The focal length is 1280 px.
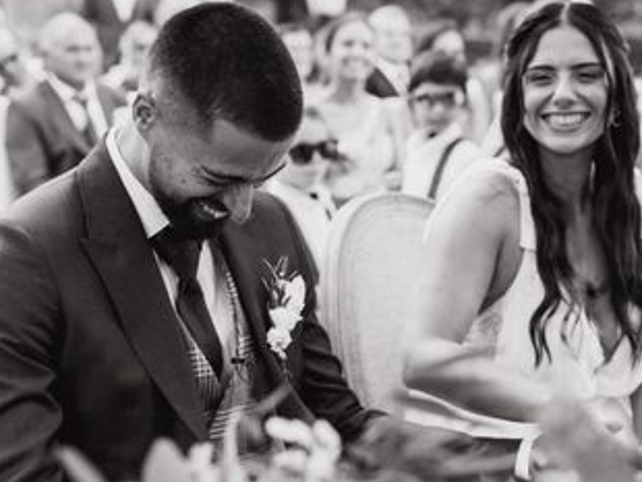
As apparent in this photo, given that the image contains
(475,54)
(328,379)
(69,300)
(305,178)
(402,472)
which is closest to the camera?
(402,472)

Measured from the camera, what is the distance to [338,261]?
2.79 metres

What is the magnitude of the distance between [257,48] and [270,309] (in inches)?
20.8

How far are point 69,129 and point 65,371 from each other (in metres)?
4.63

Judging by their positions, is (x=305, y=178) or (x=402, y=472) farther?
(x=305, y=178)

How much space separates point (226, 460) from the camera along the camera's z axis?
1.09 m

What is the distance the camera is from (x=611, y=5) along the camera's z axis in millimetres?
25241

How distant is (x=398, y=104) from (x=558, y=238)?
3.72 m

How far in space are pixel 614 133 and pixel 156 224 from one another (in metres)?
1.13

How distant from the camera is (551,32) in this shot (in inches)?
109

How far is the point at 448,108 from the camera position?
17.1 feet

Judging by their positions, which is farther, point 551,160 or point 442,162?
point 442,162

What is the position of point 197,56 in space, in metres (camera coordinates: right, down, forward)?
(-0.20, -0.30, 2.08)

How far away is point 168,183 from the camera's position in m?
2.14

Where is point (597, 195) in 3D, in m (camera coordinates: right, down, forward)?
(0.61, -0.10, 2.81)

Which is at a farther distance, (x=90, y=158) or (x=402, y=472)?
(x=90, y=158)

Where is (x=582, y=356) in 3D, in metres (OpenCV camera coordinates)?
(0.55, 0.24, 2.67)

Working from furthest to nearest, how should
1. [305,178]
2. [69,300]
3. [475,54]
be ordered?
[475,54] > [305,178] > [69,300]

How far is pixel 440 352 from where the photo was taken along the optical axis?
2.43m

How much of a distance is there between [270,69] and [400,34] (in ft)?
21.5

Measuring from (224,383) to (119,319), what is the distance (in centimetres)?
27

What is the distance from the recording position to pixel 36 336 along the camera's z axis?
201 centimetres

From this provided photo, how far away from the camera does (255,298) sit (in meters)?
2.38
